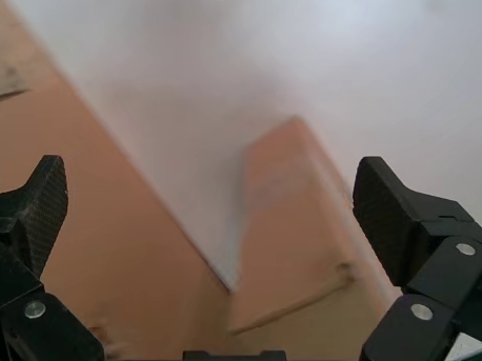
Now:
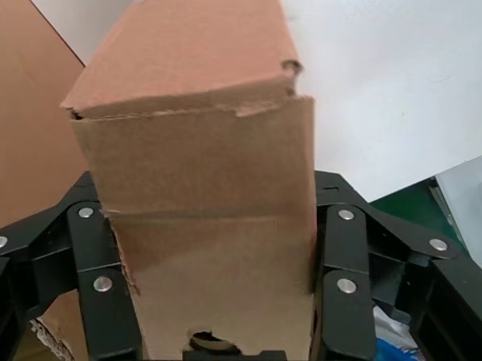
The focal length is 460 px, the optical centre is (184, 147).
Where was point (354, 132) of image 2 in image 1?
hidden
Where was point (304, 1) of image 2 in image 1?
hidden
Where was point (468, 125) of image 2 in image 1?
out of view
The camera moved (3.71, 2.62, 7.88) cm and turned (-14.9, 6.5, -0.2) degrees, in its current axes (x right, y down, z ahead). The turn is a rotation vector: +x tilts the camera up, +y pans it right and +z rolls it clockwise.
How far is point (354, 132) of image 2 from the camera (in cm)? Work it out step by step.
Same point in image 1: hidden, so can't triangulate
Estimated depth ≈ 36.4 cm
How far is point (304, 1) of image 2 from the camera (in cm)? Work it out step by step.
Same point in image 1: hidden, so can't triangulate
Estimated depth ≈ 29.7 cm
